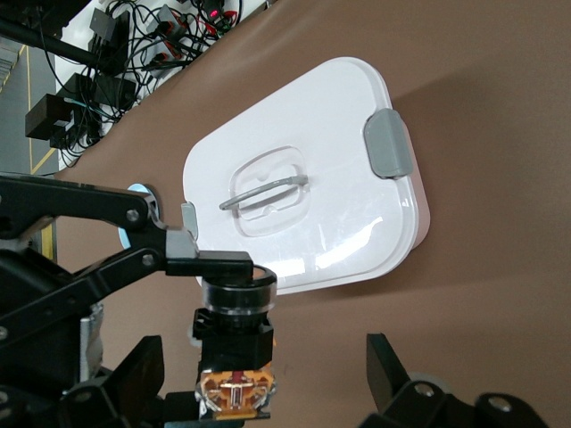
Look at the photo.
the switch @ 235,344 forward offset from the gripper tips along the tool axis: 5.1 centimetres.
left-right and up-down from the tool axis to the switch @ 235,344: Left 2.2 centimetres and down 2.8 centimetres.
